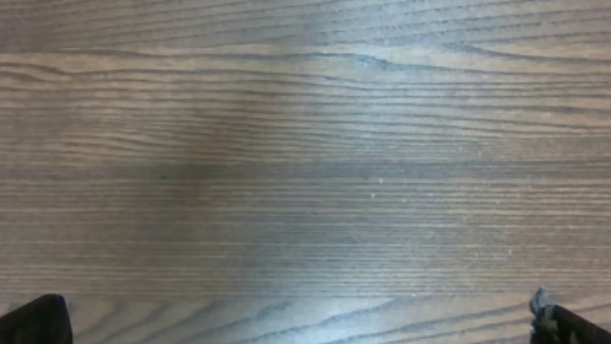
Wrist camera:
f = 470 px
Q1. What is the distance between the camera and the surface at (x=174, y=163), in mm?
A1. 300 millimeters

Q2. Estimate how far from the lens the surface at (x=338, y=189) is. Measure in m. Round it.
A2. 0.30 meters

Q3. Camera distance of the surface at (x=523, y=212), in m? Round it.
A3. 0.30 meters

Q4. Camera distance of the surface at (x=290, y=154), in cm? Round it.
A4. 30 centimeters

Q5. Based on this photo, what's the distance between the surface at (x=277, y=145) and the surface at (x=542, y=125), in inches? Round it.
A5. 7 inches

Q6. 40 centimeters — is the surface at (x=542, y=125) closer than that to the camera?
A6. yes

